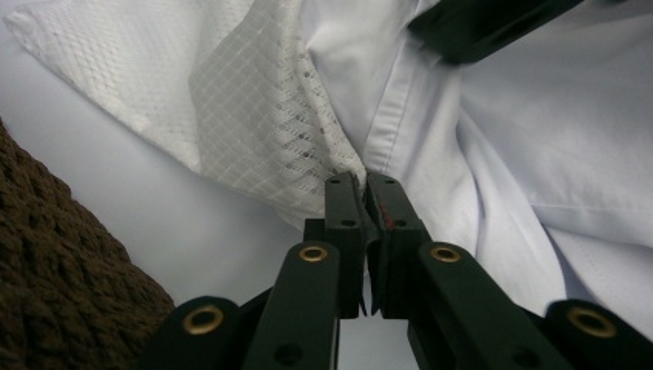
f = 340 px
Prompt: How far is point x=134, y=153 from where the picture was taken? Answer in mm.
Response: approx. 199 millimeters

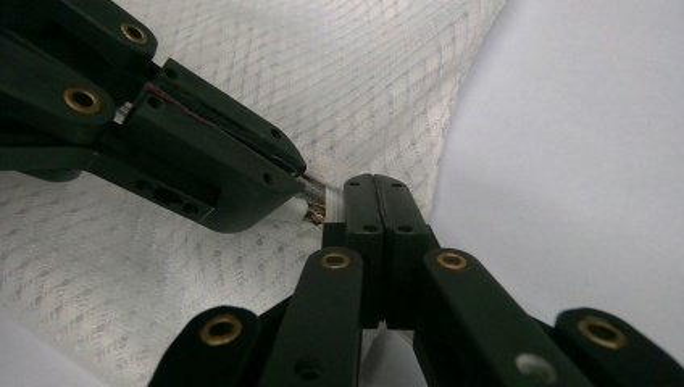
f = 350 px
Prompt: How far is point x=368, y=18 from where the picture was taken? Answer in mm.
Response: approx. 157 millimeters

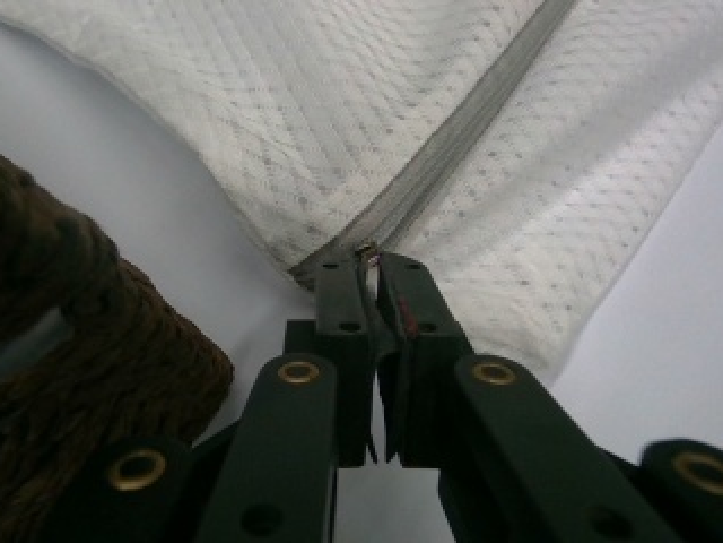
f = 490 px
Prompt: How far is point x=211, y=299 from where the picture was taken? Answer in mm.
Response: approx. 142 millimeters

